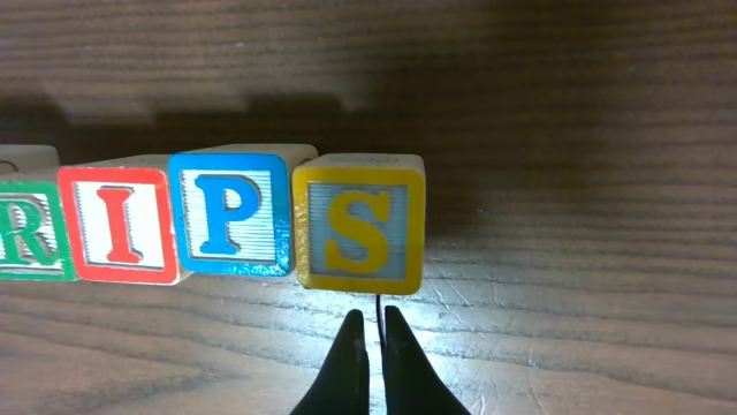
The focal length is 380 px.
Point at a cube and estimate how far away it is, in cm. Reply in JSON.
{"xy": [359, 190], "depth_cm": 8.3}
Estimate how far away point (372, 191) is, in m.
0.083
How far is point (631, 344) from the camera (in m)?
0.114
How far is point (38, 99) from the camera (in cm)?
12.2
